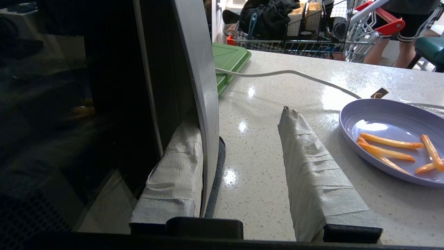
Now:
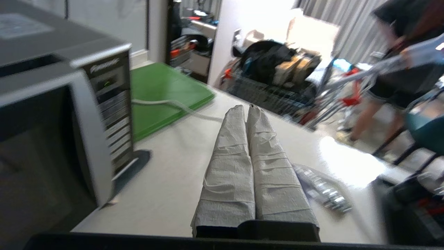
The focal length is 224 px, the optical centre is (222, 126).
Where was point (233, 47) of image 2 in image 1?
[223, 13]
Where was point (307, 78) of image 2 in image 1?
[329, 18]
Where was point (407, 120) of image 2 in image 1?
[423, 46]
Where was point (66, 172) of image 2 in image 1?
hidden
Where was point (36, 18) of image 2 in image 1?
out of view
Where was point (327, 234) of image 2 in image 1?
out of view
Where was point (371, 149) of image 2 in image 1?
hidden
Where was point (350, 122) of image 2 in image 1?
hidden
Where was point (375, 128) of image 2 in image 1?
hidden
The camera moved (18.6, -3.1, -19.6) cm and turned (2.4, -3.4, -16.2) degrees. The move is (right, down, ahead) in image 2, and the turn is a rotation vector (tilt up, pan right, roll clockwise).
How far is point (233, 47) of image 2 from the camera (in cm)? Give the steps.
Same point in image 1: (223, 13)
Lens distortion: small
Without the rotation = (223, 13) rotated by (-2.4, 3.4, 16.2) degrees = (266, 30)
Shift in x = 266 - 233 = 33 px
Pixels from centre = 266 - 222 = 44 px
Depth = (focal length · move right - pixels from centre · move ahead) / shift = (224 · 18.6 - 44 · (-19.6)) / 33 = (4166.4 - (-862.4)) / 33 = 5028.8 / 33 = 152.4 cm
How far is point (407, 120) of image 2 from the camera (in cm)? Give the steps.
Same point in image 1: (423, 46)
Lens distortion: too large to triangulate
Depth ≈ 170.7 cm
